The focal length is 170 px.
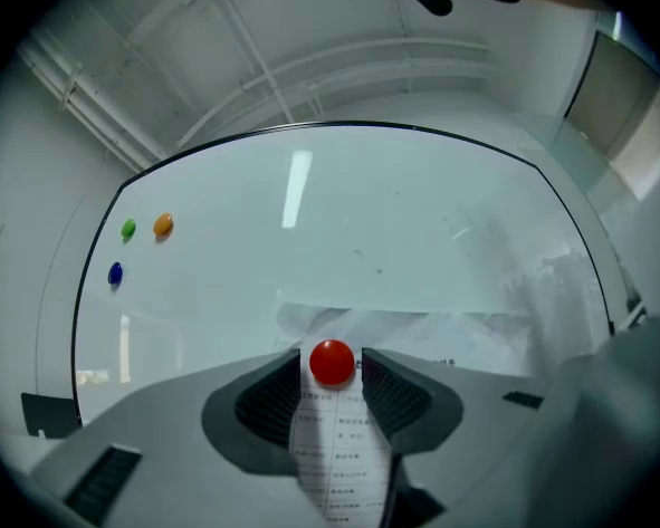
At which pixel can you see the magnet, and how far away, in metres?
[332,362], 0.099 metres

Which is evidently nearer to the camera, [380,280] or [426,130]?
[380,280]

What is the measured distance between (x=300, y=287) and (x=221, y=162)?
22.2cm

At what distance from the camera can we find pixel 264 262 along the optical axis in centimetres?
13.5

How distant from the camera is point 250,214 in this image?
156 millimetres

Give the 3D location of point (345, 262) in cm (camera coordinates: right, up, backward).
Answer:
(1.3, 0.1, -13.6)

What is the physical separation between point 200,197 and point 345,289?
7.95 inches

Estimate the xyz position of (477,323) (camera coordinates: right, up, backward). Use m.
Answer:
(0.125, -0.050, -0.111)

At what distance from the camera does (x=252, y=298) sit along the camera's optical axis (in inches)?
4.81

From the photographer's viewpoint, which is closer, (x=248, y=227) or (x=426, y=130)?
(x=248, y=227)

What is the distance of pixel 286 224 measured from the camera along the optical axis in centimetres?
15.1

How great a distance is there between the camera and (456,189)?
18.4 centimetres

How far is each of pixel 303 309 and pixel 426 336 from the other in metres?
0.093

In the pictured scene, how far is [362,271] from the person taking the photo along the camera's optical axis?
0.133 meters

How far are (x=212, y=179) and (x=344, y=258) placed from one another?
201 millimetres

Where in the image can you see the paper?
(341,459)

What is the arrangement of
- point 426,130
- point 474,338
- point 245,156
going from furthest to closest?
point 426,130, point 245,156, point 474,338

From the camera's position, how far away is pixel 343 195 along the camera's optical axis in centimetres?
16.7

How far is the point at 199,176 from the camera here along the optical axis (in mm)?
185
